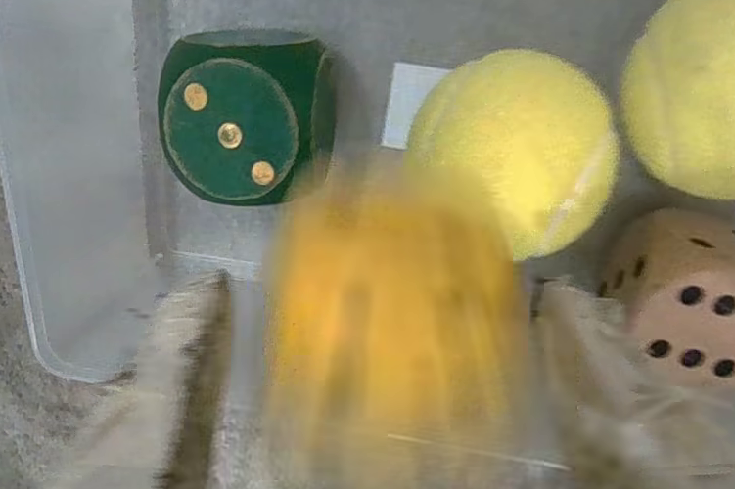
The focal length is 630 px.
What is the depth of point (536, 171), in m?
0.18
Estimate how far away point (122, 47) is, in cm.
24.3
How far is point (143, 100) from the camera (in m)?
0.25
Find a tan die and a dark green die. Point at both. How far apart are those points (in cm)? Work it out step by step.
Tan die: at (697, 297), depth ≈ 19.6 cm
Dark green die: at (242, 115), depth ≈ 19.4 cm
Gap across the image ≈ 15.2 cm
Depth gap = 19.6 − 19.4 = 0.2 cm
Total distance = √(gap across the image² + depth gap²) = √(15.2² + 0.2²) = 15.2 cm
